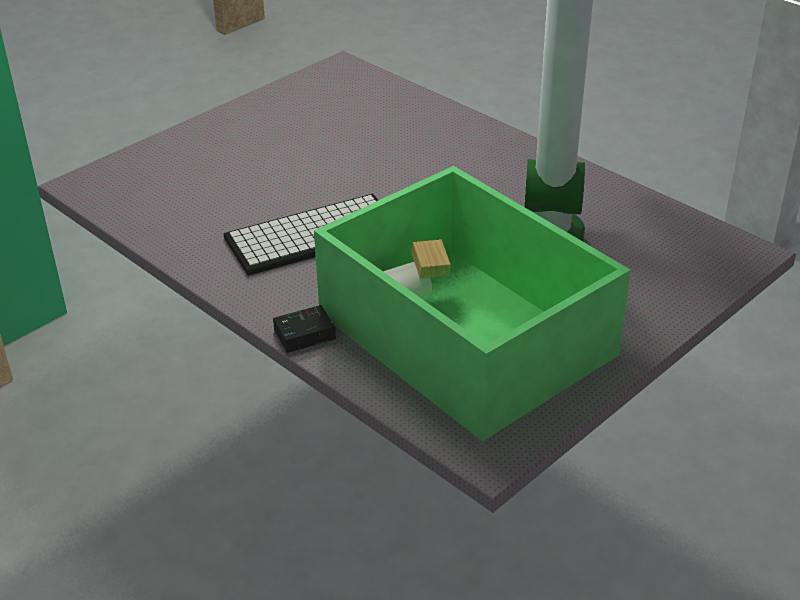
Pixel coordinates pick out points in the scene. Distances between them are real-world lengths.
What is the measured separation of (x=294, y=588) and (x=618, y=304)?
1.01 m

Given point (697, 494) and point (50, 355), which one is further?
point (50, 355)

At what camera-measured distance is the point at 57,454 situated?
107.40 inches

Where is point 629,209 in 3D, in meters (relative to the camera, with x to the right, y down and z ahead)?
(0.433, -0.171, 2.221)

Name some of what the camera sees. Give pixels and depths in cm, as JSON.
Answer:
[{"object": "box", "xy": [304, 328], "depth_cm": 190.8}]

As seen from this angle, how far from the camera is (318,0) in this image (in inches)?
186.34

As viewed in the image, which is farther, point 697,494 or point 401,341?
point 697,494

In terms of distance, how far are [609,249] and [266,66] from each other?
2.44 meters

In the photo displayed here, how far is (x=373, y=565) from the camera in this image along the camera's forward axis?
2.46 m

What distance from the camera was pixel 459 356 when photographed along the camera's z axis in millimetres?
1691

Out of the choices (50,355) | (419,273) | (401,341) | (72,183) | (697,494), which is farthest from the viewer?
(50,355)

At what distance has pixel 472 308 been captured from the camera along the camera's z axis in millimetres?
1984

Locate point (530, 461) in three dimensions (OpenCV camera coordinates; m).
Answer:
(0.189, 0.234, 1.704)

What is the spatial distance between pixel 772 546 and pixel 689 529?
0.17m

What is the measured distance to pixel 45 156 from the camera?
3.79 metres

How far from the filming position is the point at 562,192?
2.03 metres

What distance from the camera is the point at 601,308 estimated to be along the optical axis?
5.847 ft

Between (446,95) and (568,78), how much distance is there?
2.25 m
